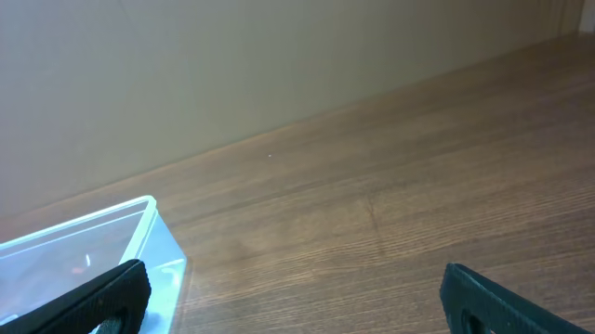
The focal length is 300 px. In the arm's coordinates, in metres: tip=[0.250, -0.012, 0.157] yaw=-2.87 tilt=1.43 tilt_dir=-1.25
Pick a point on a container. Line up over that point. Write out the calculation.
Container: at (139, 227)
Where the gripper would land: below the picture
Gap right in the picture: about -0.185 m
Gap up in the picture: about 0.152 m
Picture right, in the arm's axes = (cos(yaw), sin(yaw)) = (cos(-2.87), sin(-2.87)) = (-0.963, -0.268)
Picture up, in the arm's axes = (-sin(yaw), cos(yaw)) = (0.268, -0.963)
Move = gap right * picture right + gap up * picture up = -0.185 * (-0.963, -0.268) + 0.152 * (0.268, -0.963) = (0.219, -0.097) m
Target = tip + move = (0.250, -0.012) + (0.219, -0.097) = (0.469, -0.109) m
Length of the move = sqrt(0.219^2 + (-0.097)^2) = 0.240 m
Lined up before moving (within 0.02 m)? 0.240 >= 0.02, so no
